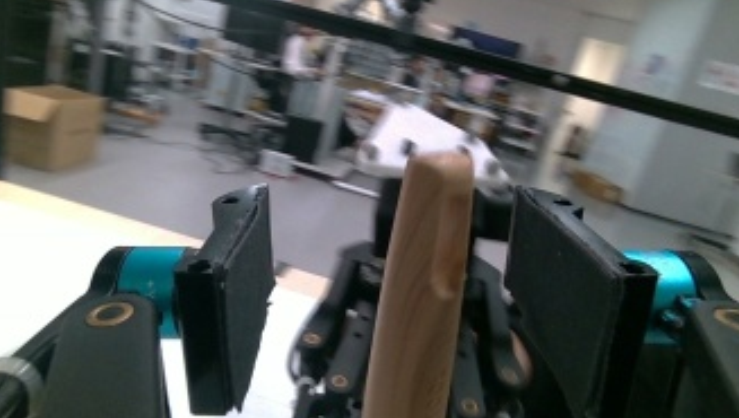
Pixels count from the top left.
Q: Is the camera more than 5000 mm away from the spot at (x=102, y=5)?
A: no
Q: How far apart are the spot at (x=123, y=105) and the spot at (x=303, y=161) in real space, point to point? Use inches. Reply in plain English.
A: The 3D distance between the spot at (x=123, y=105) and the spot at (x=303, y=161) comes to 53.0 in.
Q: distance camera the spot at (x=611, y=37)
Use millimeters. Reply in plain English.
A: The range from the camera to the spot at (x=611, y=37) is 4892 mm.
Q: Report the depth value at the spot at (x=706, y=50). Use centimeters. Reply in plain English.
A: From the viewpoint of this photo, the spot at (x=706, y=50) is 445.5 cm away.
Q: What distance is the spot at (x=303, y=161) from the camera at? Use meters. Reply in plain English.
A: Measured from the camera, the spot at (x=303, y=161) is 3.556 m away.
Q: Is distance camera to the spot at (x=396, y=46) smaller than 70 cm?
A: no
